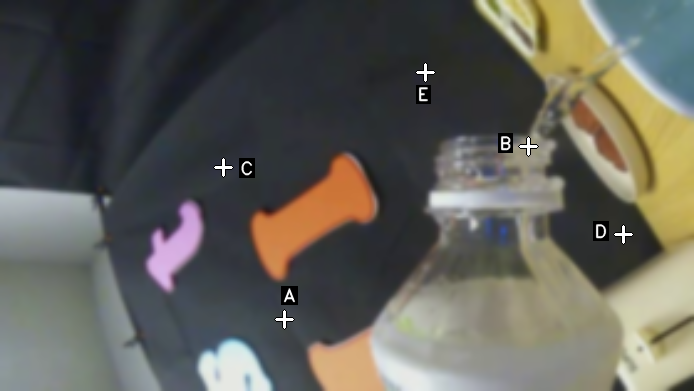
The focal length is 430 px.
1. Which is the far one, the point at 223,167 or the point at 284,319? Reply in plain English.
Depth comparison of the point at 223,167 and the point at 284,319: the farther is the point at 223,167.
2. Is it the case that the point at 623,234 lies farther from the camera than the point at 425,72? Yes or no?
No
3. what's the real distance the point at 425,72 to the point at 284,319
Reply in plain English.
Going straight from the point at 425,72 to the point at 284,319 covers 0.612m.
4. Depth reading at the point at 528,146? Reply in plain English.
In camera coordinates, the point at 528,146 has a depth of 0.088m.
